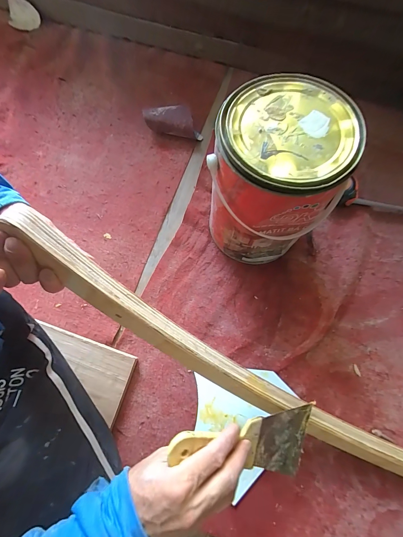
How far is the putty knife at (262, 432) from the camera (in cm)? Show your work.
Edge pixels: (167, 463), (305, 432)
Real size parallel to the image plane ≈ 17.1 cm
Size in the image = √((305 − 167)² + (463 − 432)²) = 141 px
Focal length ≈ 270 px
Distance = focal length × real size ÷ size in the image = 270 × 17.1 ÷ 141 = 32.7 cm
